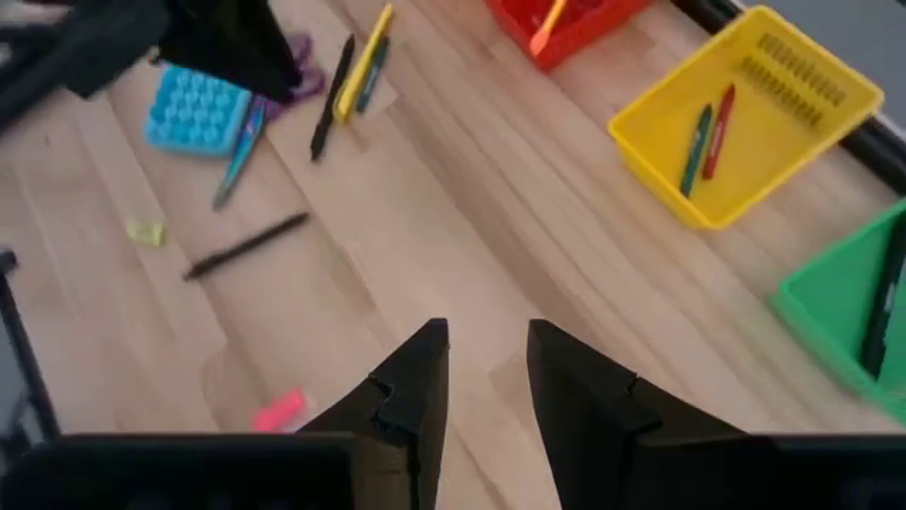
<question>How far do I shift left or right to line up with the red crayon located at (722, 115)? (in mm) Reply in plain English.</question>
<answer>Lining my fingers up with the red crayon located at (722, 115) takes a sideways move of 220 mm to the right.</answer>
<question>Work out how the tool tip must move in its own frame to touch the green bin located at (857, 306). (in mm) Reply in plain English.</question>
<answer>The hand-frame displacement from the fingertips to the green bin located at (857, 306) is 291 mm to the right, 96 mm down and 208 mm forward.</answer>
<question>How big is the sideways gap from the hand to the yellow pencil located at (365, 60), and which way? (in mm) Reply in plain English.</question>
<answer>The left-right offset of the yellow pencil located at (365, 60) with respect to the end effector is 97 mm to the left.</answer>
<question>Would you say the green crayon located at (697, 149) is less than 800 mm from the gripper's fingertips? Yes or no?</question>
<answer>yes</answer>
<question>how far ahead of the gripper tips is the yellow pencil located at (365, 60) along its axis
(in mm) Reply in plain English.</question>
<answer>The fingertips would come level with the yellow pencil located at (365, 60) after a forward move of 415 mm.</answer>
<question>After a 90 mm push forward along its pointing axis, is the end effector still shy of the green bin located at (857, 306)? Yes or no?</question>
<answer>yes</answer>
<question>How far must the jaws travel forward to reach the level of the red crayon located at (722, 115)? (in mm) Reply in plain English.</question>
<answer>The approach depth from the fingertips to the red crayon located at (722, 115) is about 307 mm.</answer>
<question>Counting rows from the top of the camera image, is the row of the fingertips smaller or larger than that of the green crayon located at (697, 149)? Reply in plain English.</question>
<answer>The row number is larger for the fingertips.</answer>
